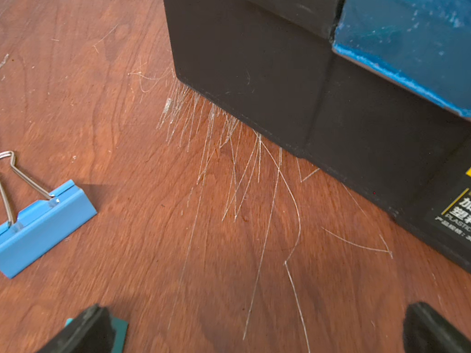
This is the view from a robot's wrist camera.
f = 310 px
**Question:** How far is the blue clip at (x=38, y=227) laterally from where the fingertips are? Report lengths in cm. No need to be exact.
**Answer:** Left 12cm

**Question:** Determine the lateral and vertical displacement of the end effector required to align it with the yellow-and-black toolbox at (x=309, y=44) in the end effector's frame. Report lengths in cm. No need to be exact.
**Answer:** Right 2cm, up 6cm

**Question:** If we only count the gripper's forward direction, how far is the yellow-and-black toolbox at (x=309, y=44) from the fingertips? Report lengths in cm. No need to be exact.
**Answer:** 9cm

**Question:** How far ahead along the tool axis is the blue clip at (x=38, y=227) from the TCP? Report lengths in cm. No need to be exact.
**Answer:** 6cm

